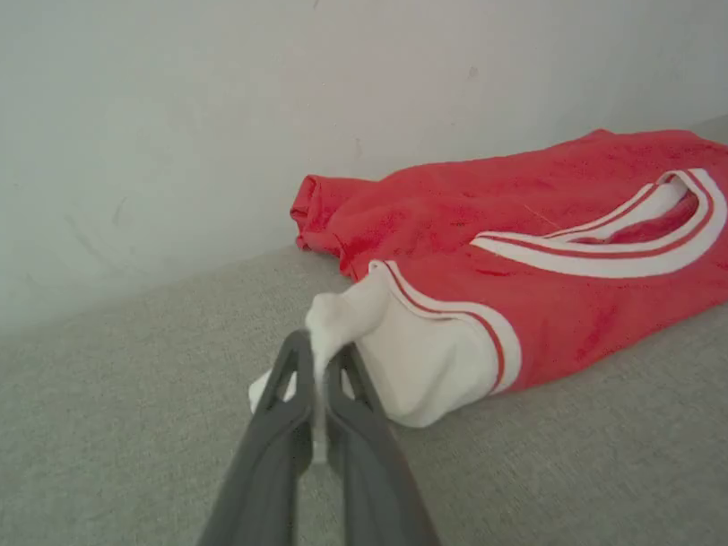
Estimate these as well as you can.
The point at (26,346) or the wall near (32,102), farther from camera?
The wall near (32,102)

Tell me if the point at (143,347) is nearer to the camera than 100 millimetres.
No

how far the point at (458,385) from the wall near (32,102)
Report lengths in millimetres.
353 millimetres

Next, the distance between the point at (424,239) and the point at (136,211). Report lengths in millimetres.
266 millimetres

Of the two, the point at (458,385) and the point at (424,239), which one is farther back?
The point at (424,239)

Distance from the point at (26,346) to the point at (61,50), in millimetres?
206 millimetres

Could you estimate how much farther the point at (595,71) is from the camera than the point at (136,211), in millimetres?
107 millimetres

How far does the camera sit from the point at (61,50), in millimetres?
295 millimetres

